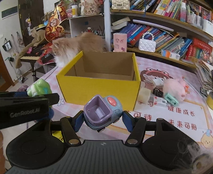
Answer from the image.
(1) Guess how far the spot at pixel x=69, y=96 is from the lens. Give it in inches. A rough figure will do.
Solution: 13 inches
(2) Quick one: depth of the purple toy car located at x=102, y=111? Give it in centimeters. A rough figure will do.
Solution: 13 centimeters
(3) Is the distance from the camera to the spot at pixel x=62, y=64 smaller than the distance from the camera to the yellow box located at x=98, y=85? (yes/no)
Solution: no
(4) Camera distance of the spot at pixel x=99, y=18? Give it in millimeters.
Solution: 859 millimeters
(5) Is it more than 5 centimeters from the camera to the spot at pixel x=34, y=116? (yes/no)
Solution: yes
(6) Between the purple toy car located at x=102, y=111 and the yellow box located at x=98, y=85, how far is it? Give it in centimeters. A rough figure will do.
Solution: 15 centimeters
